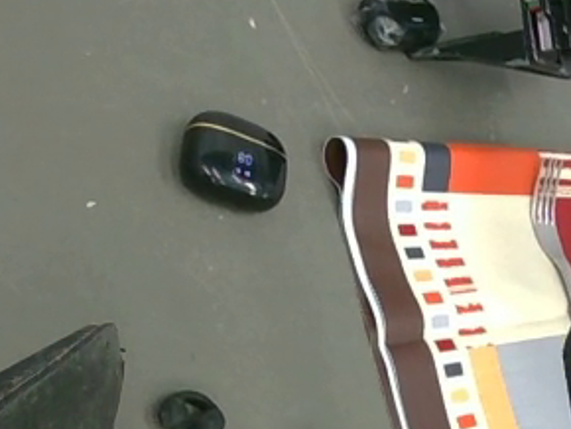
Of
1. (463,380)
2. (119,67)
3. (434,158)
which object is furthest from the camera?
(434,158)

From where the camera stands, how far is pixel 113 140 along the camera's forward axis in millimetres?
357

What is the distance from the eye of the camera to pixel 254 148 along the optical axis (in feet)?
1.211

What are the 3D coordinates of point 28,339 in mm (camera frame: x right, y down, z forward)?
(-98, 48, 298)

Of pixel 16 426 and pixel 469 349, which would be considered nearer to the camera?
pixel 16 426

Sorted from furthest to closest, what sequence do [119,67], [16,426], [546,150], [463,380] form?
[546,150] → [463,380] → [119,67] → [16,426]

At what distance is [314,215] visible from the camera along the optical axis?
40.4 centimetres

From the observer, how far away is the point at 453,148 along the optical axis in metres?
0.464

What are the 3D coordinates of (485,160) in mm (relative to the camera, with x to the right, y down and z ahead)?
(127, -34, 483)

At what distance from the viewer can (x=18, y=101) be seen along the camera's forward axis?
339 mm

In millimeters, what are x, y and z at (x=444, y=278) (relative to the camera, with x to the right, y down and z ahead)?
(91, 37, 435)

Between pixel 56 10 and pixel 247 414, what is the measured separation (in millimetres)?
207

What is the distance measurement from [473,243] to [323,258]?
0.117m

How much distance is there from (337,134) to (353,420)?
0.163m

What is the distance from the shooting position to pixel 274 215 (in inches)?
15.33

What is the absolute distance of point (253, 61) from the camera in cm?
42.8

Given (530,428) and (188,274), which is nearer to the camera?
(188,274)

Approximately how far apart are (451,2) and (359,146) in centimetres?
21.1

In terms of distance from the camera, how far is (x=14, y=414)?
10.5 cm

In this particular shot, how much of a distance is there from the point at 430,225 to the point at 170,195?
16.5 cm

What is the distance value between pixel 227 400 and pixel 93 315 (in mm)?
68

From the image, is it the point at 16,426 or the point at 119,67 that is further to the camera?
the point at 119,67

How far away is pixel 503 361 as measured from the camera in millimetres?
433
